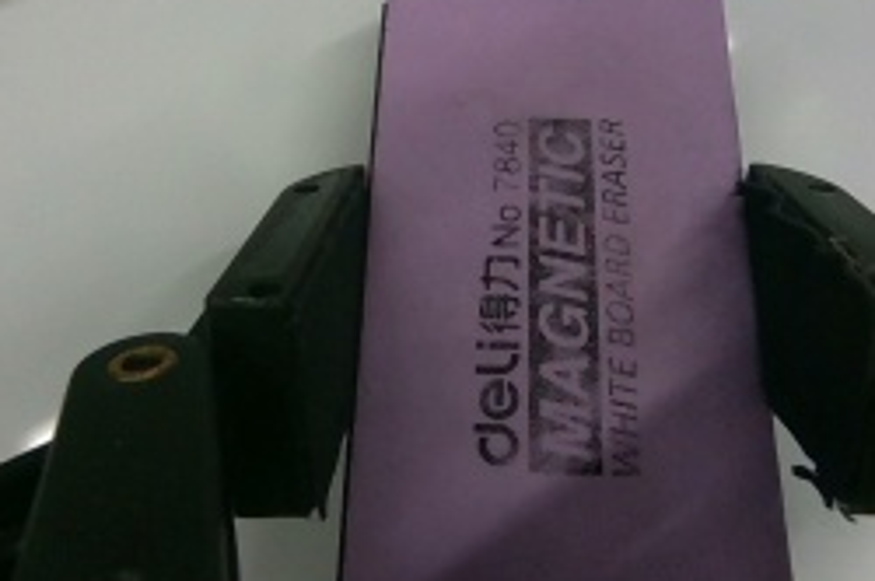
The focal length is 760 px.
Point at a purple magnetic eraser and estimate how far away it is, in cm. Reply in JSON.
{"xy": [568, 491], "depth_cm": 7.6}
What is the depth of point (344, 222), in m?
0.08
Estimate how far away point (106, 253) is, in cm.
12.7
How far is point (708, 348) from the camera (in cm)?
8.2
